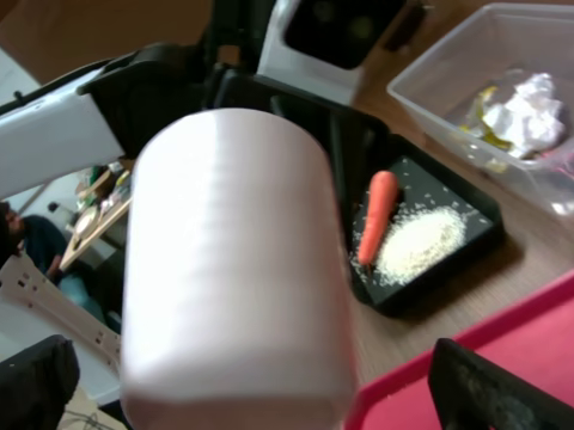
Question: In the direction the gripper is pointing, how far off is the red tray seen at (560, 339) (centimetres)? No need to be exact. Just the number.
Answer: 19

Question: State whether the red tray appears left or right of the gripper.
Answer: right

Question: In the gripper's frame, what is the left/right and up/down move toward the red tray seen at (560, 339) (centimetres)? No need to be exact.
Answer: right 27, down 16

